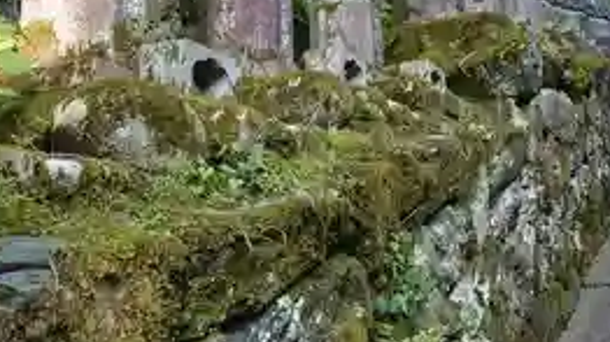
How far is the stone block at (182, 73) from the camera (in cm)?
334.6
